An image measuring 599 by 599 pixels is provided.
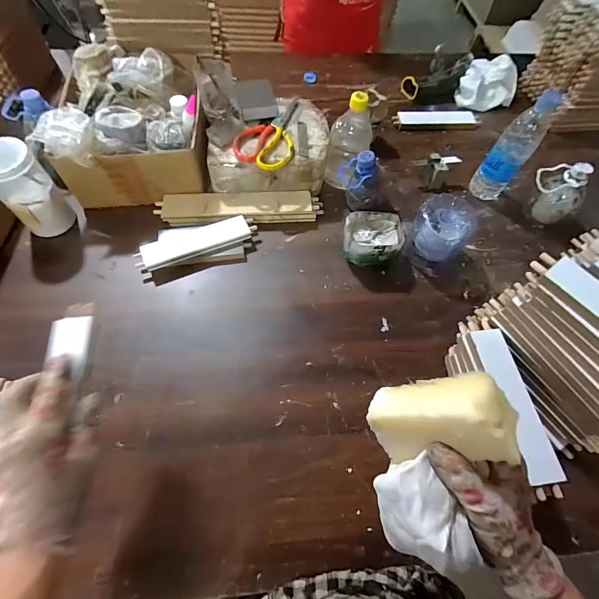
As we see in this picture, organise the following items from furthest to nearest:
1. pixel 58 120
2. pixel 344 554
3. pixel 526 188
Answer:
pixel 526 188
pixel 58 120
pixel 344 554

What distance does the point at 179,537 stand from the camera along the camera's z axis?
0.420 meters

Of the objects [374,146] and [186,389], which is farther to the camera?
[374,146]

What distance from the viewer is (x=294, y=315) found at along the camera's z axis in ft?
1.921

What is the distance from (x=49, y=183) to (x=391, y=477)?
0.680 metres

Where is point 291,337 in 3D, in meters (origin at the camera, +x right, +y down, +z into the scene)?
(-0.013, 0.064, 0.564)

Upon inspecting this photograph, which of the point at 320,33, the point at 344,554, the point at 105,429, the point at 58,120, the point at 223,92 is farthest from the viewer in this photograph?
the point at 320,33

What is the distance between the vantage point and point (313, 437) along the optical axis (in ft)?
1.578

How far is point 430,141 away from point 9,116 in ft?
2.819

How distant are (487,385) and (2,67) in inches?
41.47

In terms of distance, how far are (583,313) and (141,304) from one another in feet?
2.050

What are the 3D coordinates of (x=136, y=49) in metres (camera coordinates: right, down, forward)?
(-0.338, -0.517, 0.690)

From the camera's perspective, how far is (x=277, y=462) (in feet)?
1.536

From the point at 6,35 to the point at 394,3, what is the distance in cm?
147.8

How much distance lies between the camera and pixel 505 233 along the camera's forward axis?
2.199 ft

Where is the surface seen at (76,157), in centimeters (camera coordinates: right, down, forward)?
(-36.2, -23.0, 54.1)

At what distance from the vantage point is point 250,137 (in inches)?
24.54

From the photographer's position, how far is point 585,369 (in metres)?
0.402

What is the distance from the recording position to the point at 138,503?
0.431 m

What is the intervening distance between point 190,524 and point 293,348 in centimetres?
27.5

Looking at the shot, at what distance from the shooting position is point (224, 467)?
46.1 centimetres

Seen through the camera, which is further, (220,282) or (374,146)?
(374,146)

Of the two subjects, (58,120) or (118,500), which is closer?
(118,500)
